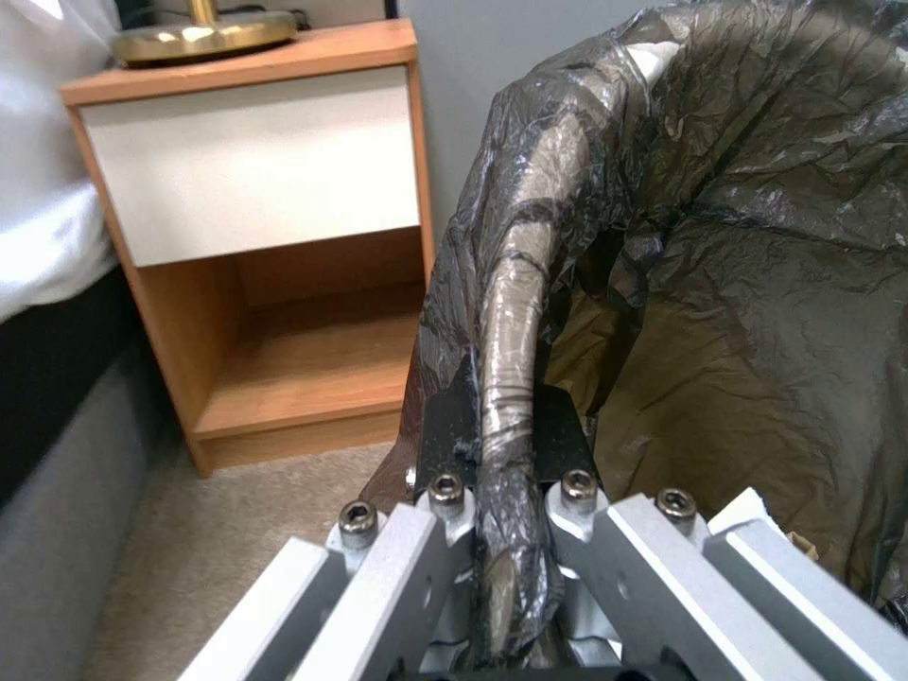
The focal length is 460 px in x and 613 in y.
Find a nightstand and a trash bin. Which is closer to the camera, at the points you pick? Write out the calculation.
Nightstand: at (260, 178), depth ≈ 55.6 cm
Trash bin: at (739, 192), depth ≈ 19.5 cm
Depths: 19.5 < 55.6
Closer to the camera: trash bin
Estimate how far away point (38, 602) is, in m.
0.465
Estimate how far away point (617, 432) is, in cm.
24.0
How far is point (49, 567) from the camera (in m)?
0.484
